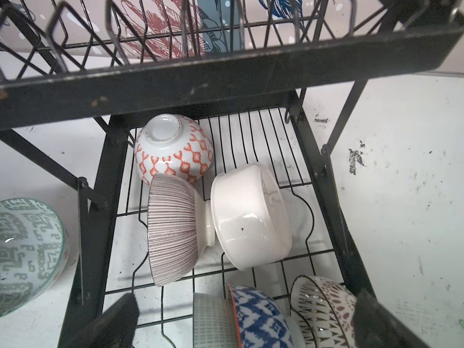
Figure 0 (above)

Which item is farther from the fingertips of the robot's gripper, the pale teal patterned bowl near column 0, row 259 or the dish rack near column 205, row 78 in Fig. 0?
The pale teal patterned bowl.

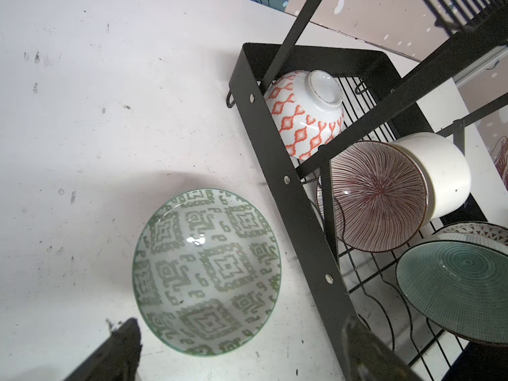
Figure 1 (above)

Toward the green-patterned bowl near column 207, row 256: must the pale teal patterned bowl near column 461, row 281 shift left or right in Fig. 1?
Left.

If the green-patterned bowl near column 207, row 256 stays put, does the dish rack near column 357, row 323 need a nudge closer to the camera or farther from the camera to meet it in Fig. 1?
Farther.

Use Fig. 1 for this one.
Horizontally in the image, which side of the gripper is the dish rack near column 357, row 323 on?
Right.

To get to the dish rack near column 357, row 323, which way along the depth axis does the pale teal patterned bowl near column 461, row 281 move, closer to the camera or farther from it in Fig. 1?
Closer.

